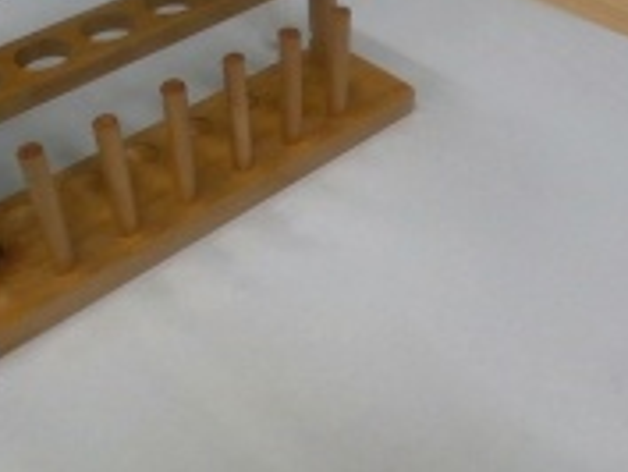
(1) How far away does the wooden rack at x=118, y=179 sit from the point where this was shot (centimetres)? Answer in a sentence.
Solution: Along the camera's viewing axis, the wooden rack at x=118, y=179 is 29.7 centimetres out.
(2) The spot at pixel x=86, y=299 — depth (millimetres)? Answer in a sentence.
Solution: Measured from the camera, the spot at pixel x=86, y=299 is 309 millimetres away.
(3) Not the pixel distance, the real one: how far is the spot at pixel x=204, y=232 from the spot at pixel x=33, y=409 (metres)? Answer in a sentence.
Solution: The direct distance between the spot at pixel x=204, y=232 and the spot at pixel x=33, y=409 works out to 0.103 metres.
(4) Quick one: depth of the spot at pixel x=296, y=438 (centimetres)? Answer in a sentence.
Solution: The spot at pixel x=296, y=438 lies at roughly 27.0 centimetres from the camera.
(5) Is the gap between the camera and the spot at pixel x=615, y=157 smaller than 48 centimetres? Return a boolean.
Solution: true
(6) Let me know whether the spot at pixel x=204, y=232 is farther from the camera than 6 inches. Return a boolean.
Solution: true
